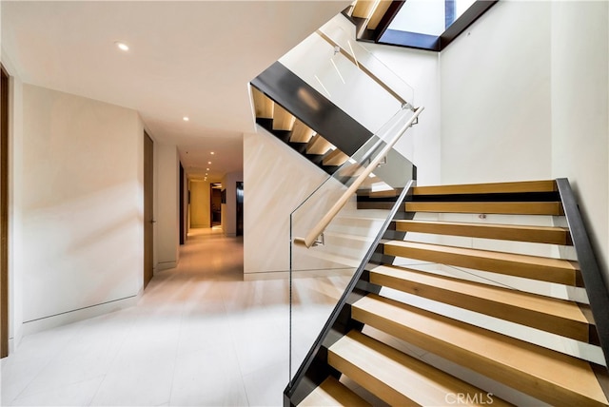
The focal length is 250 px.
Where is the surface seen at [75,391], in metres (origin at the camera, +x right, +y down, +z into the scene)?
(-1.66, 1.36, 1.79)

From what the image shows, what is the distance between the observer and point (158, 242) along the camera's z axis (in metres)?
5.13

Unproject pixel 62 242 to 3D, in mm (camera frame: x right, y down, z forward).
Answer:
(-2727, 434, 2779)

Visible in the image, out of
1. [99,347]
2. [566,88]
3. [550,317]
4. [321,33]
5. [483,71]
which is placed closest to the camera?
[550,317]

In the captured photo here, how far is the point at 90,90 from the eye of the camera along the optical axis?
9.08 feet

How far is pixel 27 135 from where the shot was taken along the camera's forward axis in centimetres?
259

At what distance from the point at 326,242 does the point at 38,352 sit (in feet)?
9.21

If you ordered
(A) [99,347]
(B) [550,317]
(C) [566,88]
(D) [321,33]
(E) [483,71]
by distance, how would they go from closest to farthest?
1. (B) [550,317]
2. (C) [566,88]
3. (A) [99,347]
4. (D) [321,33]
5. (E) [483,71]

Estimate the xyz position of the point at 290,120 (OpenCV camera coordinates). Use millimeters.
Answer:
(-222, -1340, 3973)

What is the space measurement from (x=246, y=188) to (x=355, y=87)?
245 centimetres

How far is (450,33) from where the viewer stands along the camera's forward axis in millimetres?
4488

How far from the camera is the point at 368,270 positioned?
7.25 ft

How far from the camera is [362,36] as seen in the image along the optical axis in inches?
175

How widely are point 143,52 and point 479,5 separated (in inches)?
193

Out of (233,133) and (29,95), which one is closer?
(29,95)

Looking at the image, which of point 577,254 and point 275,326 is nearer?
point 577,254

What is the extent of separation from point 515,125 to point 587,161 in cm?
223

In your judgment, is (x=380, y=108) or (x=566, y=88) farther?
(x=380, y=108)

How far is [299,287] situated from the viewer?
2.20 m

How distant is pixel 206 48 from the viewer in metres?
2.03

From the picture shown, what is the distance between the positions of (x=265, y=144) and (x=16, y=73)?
2931 mm

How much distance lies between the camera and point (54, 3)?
1.57 meters

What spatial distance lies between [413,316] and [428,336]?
0.25m
